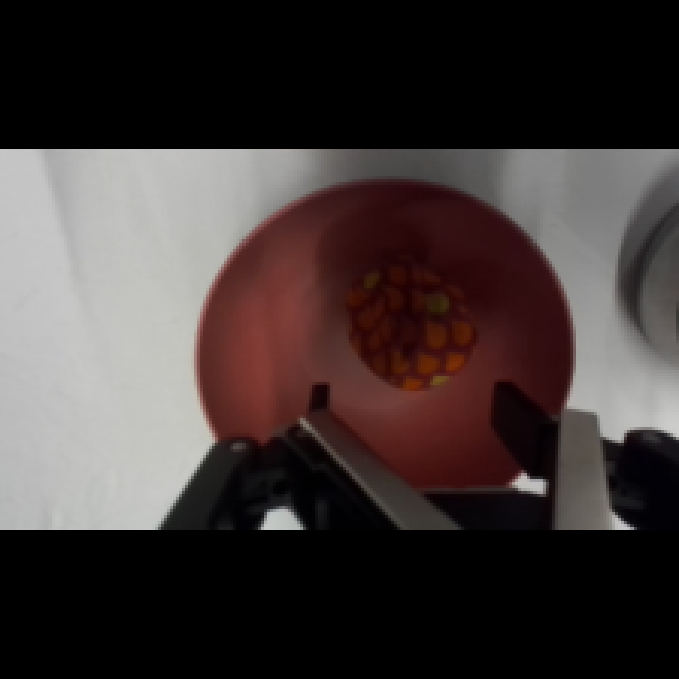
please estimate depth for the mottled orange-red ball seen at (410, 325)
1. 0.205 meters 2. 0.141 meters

1

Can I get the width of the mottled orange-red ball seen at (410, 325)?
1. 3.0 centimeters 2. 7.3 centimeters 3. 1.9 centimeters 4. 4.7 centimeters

2

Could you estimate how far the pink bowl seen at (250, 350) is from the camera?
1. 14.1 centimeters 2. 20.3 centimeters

2

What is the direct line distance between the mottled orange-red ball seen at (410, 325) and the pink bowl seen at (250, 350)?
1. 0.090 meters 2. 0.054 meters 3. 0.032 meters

1

